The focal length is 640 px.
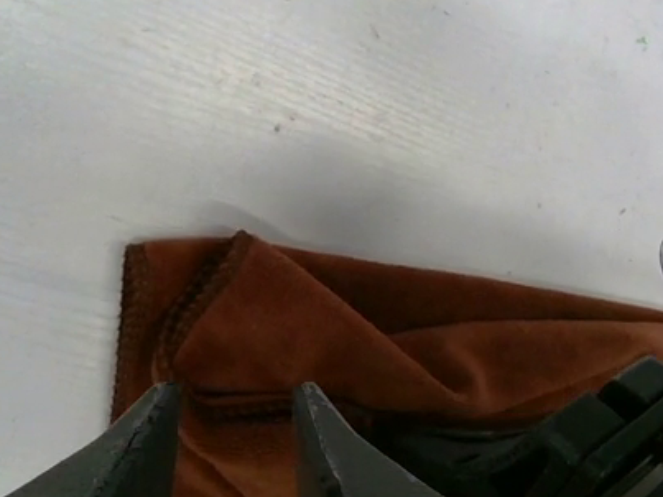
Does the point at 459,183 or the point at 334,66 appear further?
the point at 459,183

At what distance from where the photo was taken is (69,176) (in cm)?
20.9

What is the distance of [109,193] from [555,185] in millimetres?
180

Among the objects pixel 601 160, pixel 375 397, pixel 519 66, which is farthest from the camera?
pixel 601 160

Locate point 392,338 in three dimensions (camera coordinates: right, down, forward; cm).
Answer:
(2.3, 3.5, 25.2)

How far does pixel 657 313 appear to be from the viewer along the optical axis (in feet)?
1.016

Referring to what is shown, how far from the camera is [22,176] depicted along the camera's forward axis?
0.667ft

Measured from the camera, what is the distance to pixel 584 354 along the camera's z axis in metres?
0.276

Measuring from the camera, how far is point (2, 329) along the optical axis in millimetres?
211

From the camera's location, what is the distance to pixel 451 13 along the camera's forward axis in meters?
0.245

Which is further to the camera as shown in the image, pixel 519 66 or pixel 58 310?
pixel 519 66

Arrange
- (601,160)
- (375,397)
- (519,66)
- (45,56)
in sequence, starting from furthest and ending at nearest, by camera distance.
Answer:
1. (601,160)
2. (519,66)
3. (375,397)
4. (45,56)

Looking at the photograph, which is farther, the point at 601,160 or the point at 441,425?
the point at 601,160

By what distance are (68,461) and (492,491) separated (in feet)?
0.372

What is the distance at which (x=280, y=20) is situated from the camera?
0.733 feet

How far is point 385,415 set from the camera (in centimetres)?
23.0

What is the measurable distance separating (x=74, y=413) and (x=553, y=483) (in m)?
0.165

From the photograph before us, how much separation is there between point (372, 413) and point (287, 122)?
0.356 feet

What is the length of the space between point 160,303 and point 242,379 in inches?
1.53

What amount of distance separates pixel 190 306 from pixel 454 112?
125 mm

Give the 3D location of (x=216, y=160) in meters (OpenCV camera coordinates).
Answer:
(-0.041, -0.031, 0.225)

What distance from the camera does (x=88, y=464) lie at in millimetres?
91

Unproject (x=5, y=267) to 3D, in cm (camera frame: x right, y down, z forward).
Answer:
(-11.0, 0.6, 20.7)
